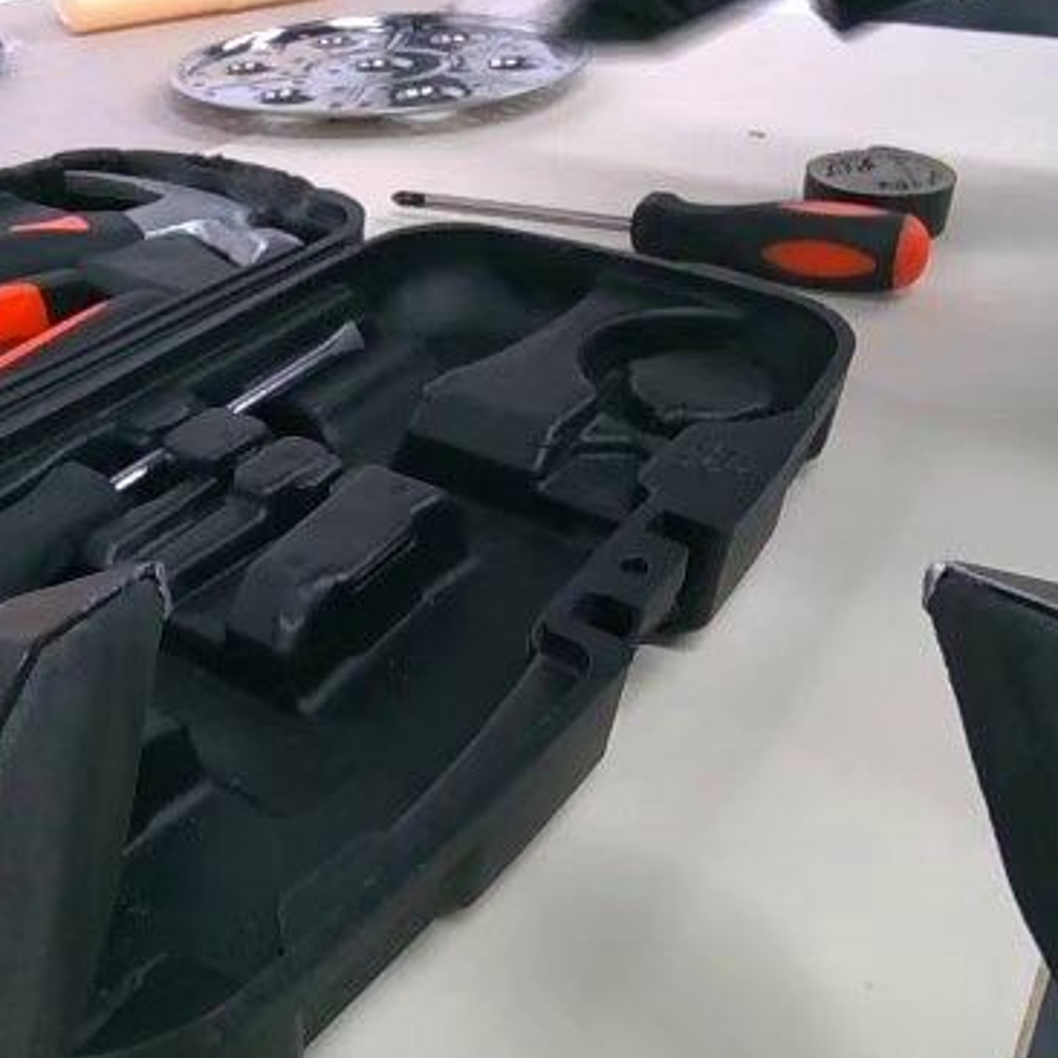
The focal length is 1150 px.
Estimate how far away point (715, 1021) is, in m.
0.15
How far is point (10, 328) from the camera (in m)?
0.30
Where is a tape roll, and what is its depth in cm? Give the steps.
Pixel: (883, 177)
Edges: (810, 160), (952, 201)
Size in pixels = sqrt((952 - 810)**2 + (201 - 160)**2) = 148 px
Physical size ~ 5.2 cm
Distance from the camera = focal length * physical size / size in pixels = 1150 * 5.2 / 148 = 40.4 cm
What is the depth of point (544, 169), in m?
0.45
